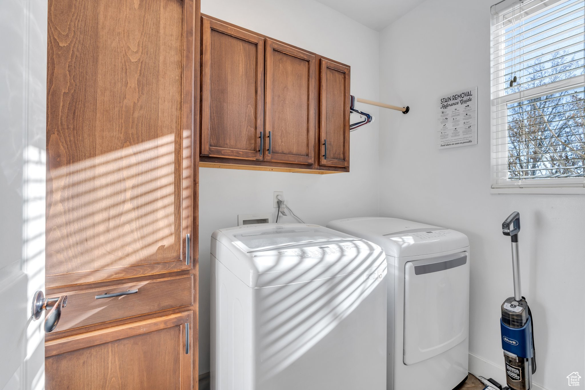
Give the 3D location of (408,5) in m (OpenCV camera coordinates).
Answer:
(0.93, -1.52, 2.13)

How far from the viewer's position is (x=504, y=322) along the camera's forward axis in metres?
1.43

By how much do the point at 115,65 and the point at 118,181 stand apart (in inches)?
15.9

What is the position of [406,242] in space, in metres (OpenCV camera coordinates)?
(0.61, 0.25, 1.42)

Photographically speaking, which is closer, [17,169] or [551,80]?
[17,169]

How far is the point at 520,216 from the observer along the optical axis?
1.57 meters

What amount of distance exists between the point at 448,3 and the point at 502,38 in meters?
0.50

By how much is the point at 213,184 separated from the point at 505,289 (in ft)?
6.30

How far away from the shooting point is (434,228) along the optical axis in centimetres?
173

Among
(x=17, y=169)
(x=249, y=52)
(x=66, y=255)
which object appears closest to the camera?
(x=17, y=169)

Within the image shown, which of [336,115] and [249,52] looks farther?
[336,115]

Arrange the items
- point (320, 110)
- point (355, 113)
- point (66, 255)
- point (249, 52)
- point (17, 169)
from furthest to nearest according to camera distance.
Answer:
point (355, 113) > point (320, 110) > point (249, 52) > point (66, 255) > point (17, 169)

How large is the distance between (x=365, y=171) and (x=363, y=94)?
685mm

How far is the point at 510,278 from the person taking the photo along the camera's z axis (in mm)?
1623

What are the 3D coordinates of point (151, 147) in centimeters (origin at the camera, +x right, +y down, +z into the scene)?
(-52, -18, 100)

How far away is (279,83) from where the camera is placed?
1483mm

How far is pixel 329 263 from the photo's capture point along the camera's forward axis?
3.65 ft

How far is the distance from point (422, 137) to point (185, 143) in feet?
5.95

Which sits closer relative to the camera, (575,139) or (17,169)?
(17,169)

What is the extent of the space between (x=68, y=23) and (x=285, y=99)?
943 mm

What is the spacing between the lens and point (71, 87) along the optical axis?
873 mm

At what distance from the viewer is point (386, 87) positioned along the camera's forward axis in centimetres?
241

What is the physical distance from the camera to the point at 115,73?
93cm
